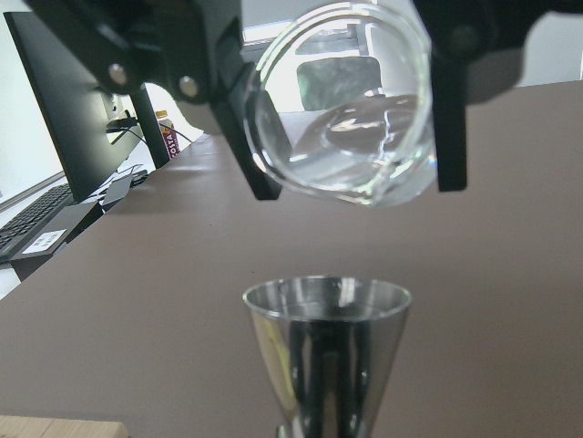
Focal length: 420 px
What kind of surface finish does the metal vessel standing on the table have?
It has a smooth, shiny, mirror-like finish with dark and bright reflections.
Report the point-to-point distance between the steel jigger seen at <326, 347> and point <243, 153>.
Approx. 7.7 centimeters.
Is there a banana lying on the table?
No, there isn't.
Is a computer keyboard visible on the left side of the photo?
Yes, a dark keyboard can be seen at the left edge.
